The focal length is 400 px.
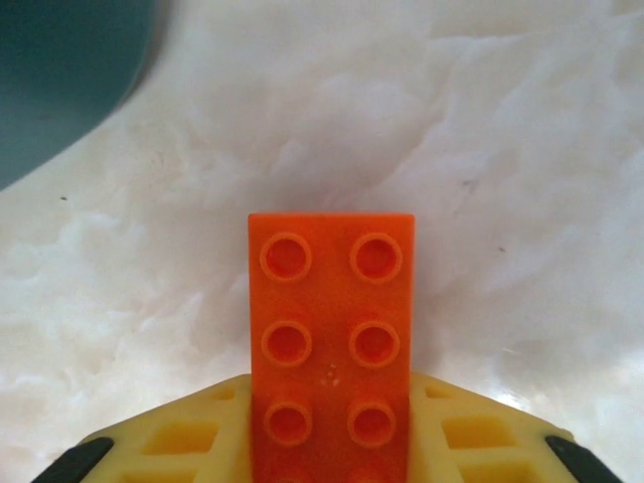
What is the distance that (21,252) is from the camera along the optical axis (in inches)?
4.54

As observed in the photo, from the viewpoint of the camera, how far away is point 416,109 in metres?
0.103

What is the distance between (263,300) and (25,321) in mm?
88

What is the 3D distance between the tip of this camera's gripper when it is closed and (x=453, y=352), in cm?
3.8

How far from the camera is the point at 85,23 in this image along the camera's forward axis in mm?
77

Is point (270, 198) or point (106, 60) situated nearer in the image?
point (106, 60)

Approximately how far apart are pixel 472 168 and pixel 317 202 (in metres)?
0.041

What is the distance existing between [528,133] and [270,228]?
7.2 cm

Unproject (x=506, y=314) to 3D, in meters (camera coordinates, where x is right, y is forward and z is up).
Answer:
(0.049, 0.105, -0.018)

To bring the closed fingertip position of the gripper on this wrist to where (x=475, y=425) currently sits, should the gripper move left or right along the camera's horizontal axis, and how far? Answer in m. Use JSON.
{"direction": "right", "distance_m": 0.026}

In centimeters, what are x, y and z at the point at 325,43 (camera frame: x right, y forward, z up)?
(0.1, 10.3, 5.3)

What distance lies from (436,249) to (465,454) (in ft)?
0.184

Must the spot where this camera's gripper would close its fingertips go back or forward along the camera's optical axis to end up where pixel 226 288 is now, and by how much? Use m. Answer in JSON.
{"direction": "forward", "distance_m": 0.018}

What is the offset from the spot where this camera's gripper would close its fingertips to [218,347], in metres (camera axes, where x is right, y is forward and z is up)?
(-0.030, 0.019, 0.006)

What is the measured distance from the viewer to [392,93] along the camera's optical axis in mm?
103

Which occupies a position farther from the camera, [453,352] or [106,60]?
[453,352]

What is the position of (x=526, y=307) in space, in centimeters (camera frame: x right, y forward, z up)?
(5.4, 10.4, -1.6)

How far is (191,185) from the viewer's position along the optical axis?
4.30 inches

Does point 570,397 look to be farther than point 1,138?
Yes

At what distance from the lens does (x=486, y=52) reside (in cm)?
10.0

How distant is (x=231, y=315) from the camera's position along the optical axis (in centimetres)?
11.1

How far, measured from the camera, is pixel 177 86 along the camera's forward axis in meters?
0.107

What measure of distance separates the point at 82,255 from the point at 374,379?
0.091m

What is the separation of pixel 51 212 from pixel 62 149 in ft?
0.071

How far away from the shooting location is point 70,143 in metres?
0.101
